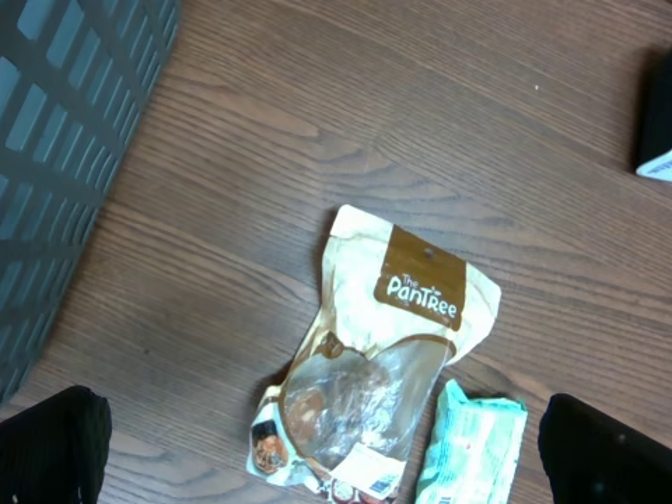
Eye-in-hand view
[INFO] lateral correction for the PaniTree treat pouch @ (410, 303): Right
[INFO] lateral and vertical TCP move to the grey slatted basket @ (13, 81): 112 mm to the left; 56 mm up
[INFO] remaining end effector advance to the PaniTree treat pouch @ (410, 303): 210 mm
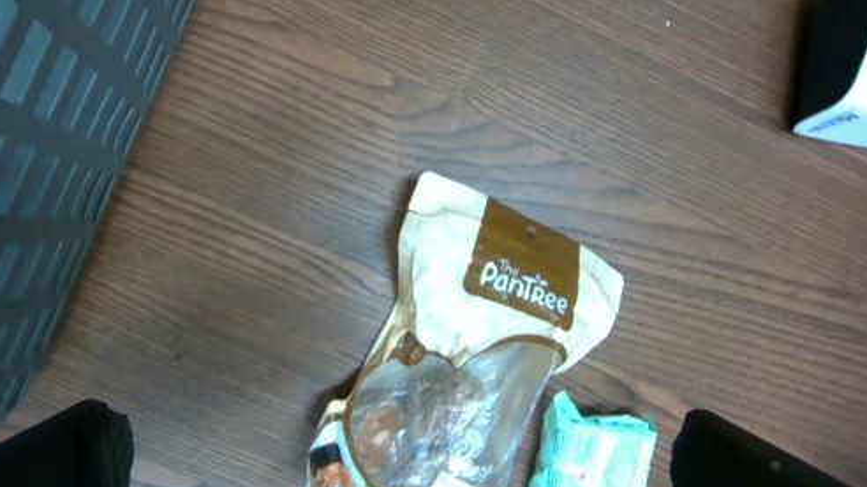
[INFO] lateral correction for the grey slatted basket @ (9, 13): Left
[INFO] remaining end effector advance to the grey slatted basket: 104 mm
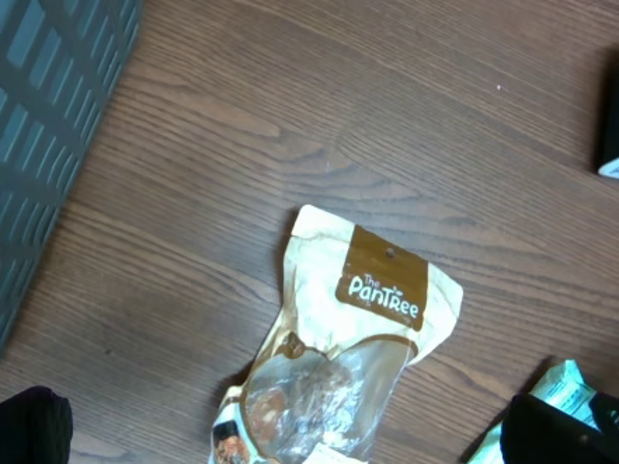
[INFO] lateral correction for the PaniTree treat pouch @ (372, 302): Right
[INFO] remaining end effector advance to the PaniTree treat pouch @ (372, 302): 211 mm
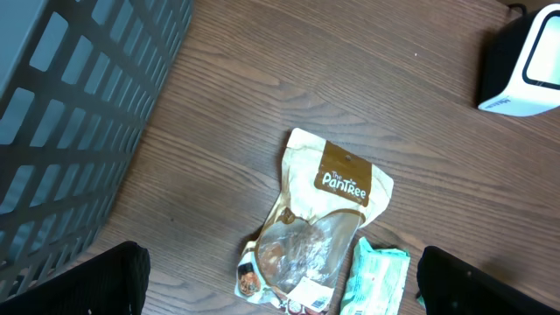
[INFO] lateral correction for the PaniTree treat pouch @ (337, 188): Right
[INFO] remaining end effector advance to the PaniTree treat pouch @ (337, 188): 211 mm
